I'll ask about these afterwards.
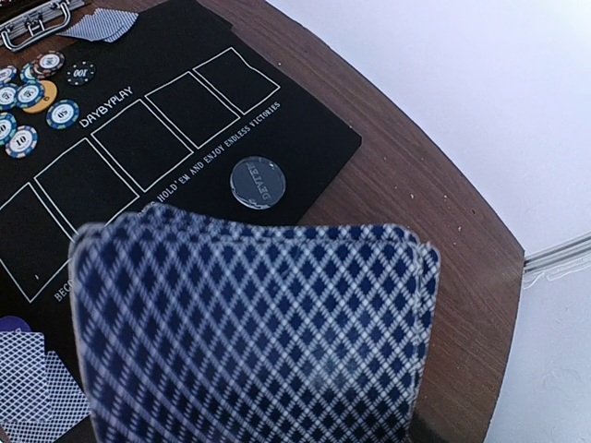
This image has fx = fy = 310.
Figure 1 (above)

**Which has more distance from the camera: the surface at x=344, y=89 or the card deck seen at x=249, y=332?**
That would be the surface at x=344, y=89.

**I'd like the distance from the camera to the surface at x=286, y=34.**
Maybe 46.9 cm.

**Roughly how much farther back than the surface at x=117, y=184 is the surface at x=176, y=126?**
About 4.9 cm.

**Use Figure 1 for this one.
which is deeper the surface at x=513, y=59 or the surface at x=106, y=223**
The surface at x=513, y=59 is farther.

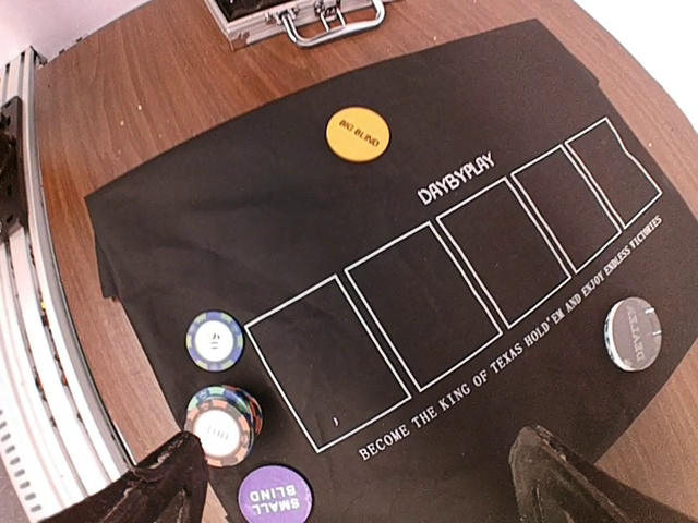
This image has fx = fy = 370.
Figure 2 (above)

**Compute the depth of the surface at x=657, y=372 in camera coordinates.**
23.2 cm or so.

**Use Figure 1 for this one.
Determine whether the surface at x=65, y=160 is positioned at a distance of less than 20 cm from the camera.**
Nope

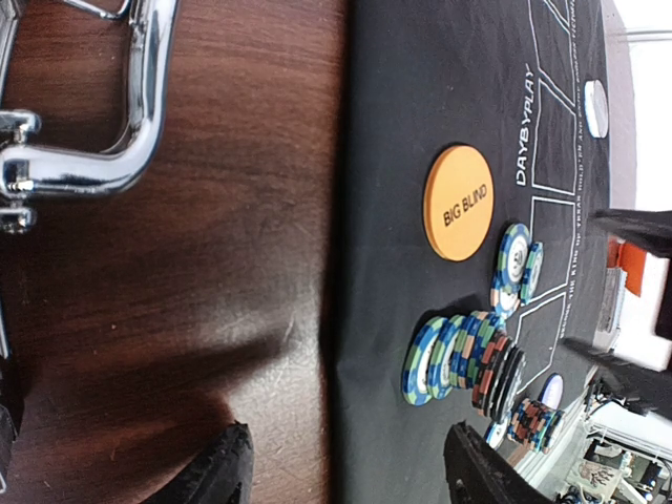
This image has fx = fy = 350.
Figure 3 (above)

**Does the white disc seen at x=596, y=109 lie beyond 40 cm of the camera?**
Nope

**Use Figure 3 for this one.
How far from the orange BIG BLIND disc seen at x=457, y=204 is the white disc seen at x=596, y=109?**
It's about 27.2 cm.

